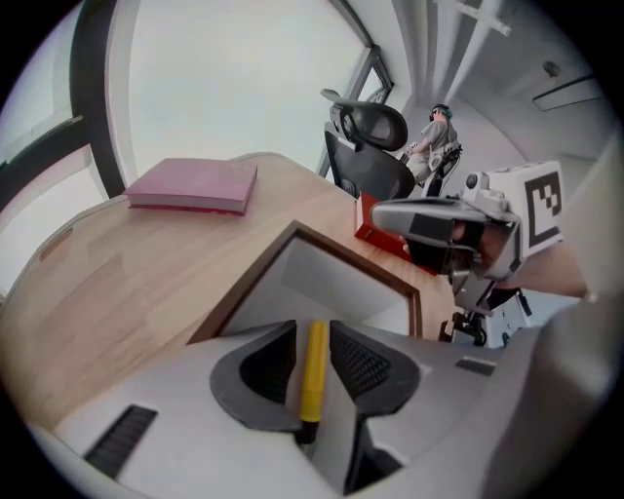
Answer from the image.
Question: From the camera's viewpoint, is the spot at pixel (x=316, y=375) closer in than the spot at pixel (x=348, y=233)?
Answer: yes

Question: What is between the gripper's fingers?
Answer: A slim yellow object with a dark end

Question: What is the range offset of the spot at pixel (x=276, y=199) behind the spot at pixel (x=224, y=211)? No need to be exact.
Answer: The spot at pixel (x=276, y=199) is 71 mm farther back.

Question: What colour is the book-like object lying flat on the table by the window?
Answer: Pink

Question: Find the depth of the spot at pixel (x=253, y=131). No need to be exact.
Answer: 686 mm, roughly.

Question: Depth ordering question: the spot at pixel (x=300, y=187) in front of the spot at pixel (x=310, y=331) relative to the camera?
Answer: no

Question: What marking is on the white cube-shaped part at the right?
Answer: It has a black-and-white square marker, like a fiducial tag.

